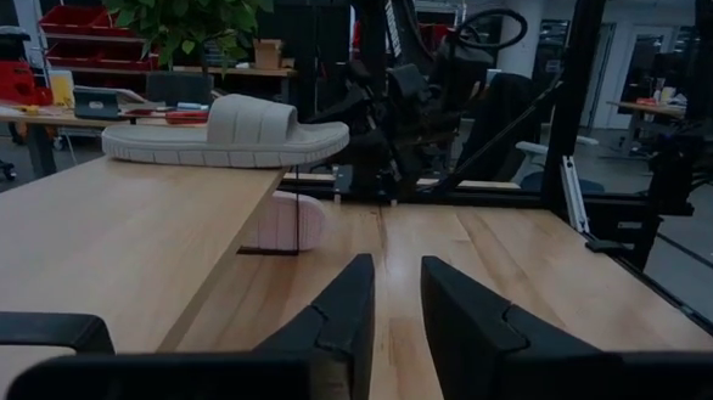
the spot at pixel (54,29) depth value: 147.3 in
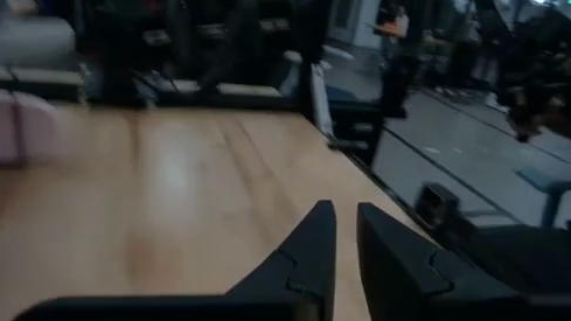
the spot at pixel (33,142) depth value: 18.8 in
